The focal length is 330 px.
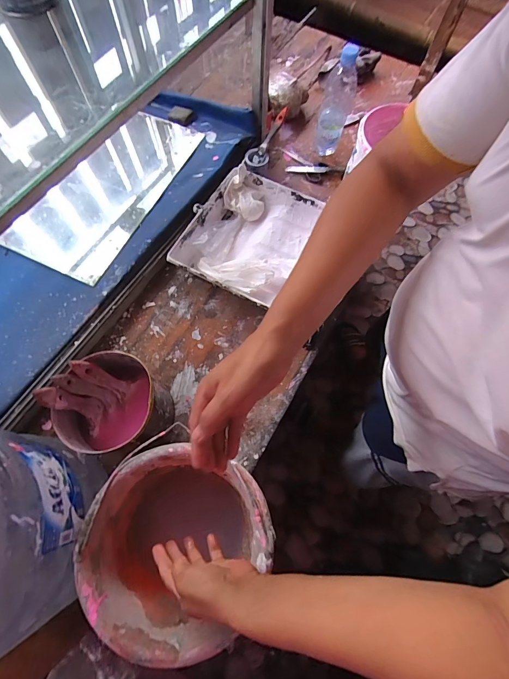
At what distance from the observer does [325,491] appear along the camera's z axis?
1.190m

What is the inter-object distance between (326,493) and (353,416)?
12.86 inches

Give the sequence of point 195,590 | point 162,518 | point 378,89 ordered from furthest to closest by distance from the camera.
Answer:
1. point 378,89
2. point 162,518
3. point 195,590

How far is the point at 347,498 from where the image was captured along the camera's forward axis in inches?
45.93

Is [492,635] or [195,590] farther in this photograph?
[195,590]

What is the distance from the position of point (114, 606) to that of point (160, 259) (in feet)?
1.972

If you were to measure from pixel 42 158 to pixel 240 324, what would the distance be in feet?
3.688

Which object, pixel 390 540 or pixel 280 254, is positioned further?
pixel 390 540

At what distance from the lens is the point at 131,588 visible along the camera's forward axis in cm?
47.1

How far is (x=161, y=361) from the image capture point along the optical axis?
0.670 meters

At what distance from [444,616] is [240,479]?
0.827 feet

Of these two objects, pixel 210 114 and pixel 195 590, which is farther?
pixel 210 114

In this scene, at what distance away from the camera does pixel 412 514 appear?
121.7 centimetres

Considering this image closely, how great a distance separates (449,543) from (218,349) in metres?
1.180

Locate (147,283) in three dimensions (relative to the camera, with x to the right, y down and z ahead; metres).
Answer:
(-0.233, -0.123, 0.720)

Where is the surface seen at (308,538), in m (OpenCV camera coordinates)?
(0.193, 0.706, 1.170)

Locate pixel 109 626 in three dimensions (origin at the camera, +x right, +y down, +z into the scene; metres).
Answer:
(-0.174, 0.344, 0.393)

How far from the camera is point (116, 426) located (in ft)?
1.818

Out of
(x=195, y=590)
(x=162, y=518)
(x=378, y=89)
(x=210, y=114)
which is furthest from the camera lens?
(x=378, y=89)

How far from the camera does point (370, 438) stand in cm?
65.8

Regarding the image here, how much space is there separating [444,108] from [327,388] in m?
1.188

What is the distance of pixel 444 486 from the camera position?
484 mm

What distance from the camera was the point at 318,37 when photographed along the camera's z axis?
3.424 ft
